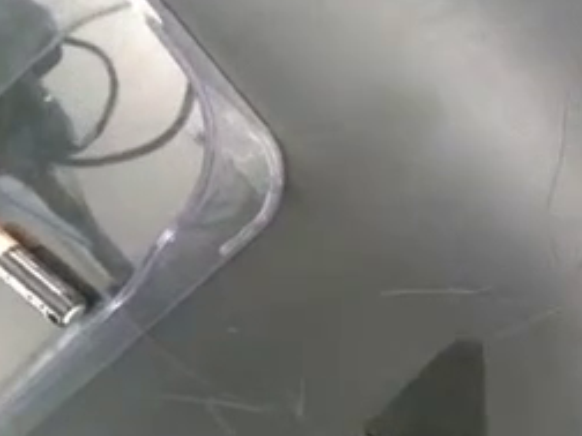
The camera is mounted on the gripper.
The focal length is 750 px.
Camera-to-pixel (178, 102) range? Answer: I'd estimate 0.308m.
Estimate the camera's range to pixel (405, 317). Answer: Around 0.282m.
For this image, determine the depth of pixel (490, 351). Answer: Looks like 0.273m.
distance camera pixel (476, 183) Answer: The camera is 0.277m from pixel (476, 183).
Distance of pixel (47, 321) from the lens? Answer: Looks like 0.318m.
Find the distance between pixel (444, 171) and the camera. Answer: The depth is 0.280m.
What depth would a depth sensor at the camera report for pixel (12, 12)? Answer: Close to 0.326m.
